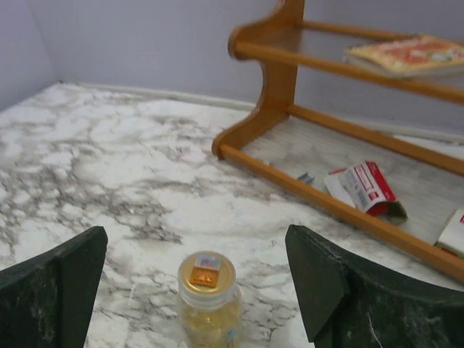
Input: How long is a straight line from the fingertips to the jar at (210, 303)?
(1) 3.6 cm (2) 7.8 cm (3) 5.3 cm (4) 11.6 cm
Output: (2) 7.8 cm
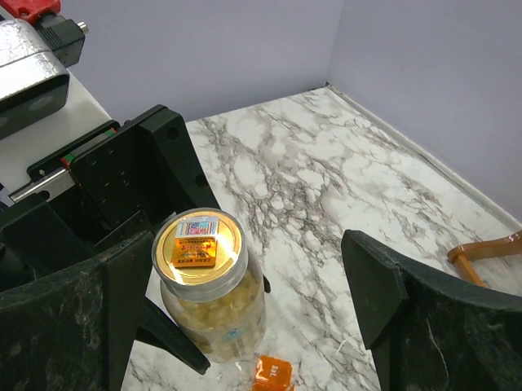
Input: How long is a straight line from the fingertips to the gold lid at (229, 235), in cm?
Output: 1.5 cm
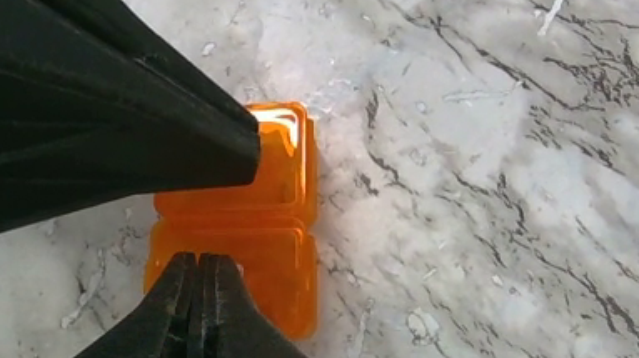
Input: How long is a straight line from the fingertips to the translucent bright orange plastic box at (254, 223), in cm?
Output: 1.6 cm
